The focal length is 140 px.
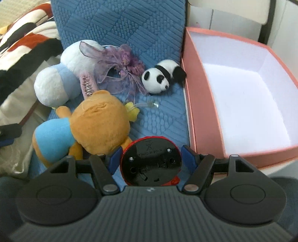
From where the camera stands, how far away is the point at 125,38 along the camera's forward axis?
10.36 inches

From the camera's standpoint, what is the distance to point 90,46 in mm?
248

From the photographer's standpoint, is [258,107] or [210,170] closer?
[210,170]

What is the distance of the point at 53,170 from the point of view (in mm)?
67

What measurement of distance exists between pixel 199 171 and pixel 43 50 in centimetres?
45.9

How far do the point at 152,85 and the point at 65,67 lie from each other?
0.606ft

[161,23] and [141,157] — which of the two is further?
[161,23]

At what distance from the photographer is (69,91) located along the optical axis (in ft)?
0.832

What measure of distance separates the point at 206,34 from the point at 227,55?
0.089 meters

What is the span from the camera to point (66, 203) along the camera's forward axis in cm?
4.4

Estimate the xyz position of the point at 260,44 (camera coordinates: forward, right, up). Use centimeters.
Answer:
(26.2, 30.7, 21.9)

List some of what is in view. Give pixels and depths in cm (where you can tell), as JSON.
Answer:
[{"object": "pink box", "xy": [204, 119]}, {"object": "red toy", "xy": [150, 164], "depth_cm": 11.7}]

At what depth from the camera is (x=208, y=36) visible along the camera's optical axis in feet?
0.891

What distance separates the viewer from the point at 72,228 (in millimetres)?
33

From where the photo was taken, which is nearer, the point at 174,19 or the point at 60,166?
the point at 60,166

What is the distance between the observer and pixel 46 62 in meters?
0.282

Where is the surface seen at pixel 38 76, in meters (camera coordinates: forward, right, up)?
(0.203, -0.236, 0.093)

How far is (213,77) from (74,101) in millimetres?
353
